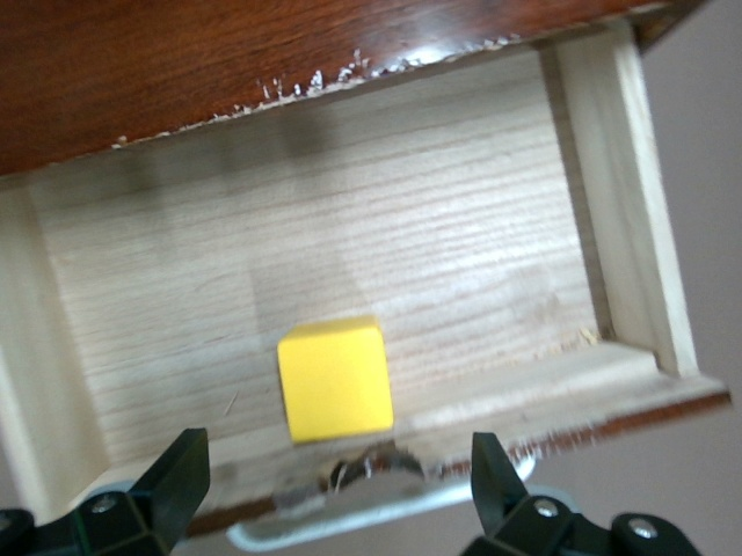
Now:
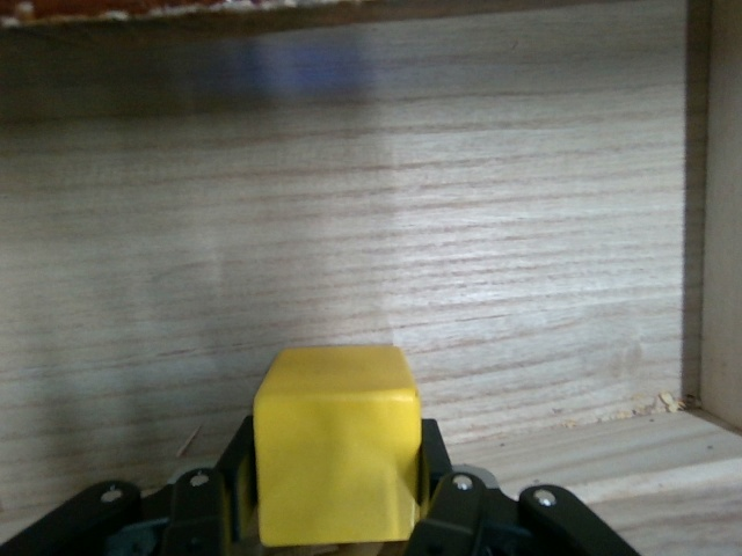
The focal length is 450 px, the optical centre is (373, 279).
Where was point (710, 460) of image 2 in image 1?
[607, 366]
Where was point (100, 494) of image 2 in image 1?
on the gripper
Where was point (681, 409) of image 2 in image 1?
[599, 341]
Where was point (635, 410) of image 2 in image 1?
[563, 346]
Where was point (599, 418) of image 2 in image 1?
[536, 355]
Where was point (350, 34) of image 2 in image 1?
[306, 108]
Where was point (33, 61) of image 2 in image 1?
[110, 160]
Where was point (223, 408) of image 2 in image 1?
[252, 375]
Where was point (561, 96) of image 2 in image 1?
[459, 124]
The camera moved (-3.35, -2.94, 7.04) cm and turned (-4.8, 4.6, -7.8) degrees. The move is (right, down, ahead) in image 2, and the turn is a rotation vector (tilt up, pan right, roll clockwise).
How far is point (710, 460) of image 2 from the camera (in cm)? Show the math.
Match in image 1: (607, 366)
Lens distortion: small
With the camera's turn undone = (607, 366) rotated by (4.8, -4.6, 7.8) degrees = (549, 352)
Shift in x = 549 - 710 = -161 px
Pixels from centre = 549 - 373 = 176 px
Depth = (focal length · move right - pixels from centre · move ahead) / shift = (450 · (-3.35) - 176 · 7.04) / (-161) = (-1507.5 - 1239.04) / (-161) = -2746.54 / (-161) = 17.1 cm
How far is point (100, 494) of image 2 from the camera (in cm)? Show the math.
Match in image 1: it moves with the camera, so can't triangulate
Estimated depth ≈ 10.8 cm
